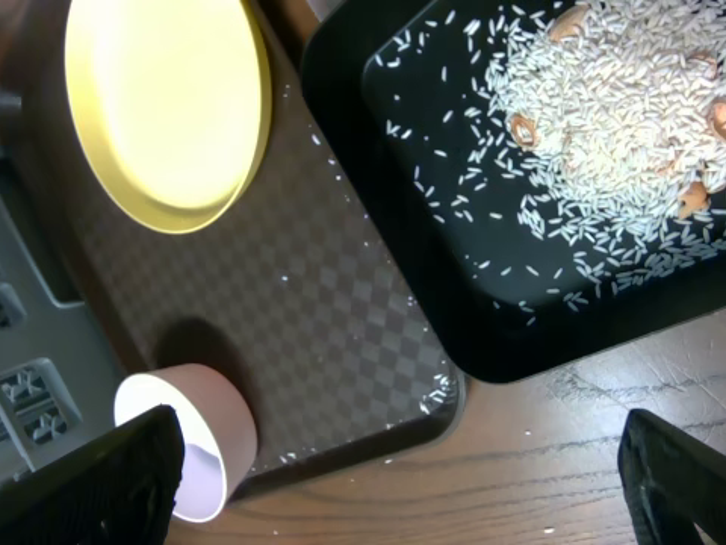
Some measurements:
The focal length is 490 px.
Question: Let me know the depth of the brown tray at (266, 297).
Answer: 13.2 in.

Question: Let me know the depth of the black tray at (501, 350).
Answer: 9.9 in.

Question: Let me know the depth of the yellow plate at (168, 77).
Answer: 12.8 in.

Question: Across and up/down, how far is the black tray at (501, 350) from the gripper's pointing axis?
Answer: 2.1 in right, then 2.7 in down.

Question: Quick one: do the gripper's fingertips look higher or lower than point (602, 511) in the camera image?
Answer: Higher.

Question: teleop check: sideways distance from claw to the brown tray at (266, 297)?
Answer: 3.5 in left.

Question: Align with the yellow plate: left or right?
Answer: Left.

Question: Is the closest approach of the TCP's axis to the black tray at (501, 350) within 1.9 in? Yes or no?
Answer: No.

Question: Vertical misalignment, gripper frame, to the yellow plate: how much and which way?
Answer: 2.1 in up.

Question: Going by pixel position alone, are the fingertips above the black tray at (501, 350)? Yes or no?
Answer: No.

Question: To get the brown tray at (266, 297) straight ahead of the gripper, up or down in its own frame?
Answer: Down.

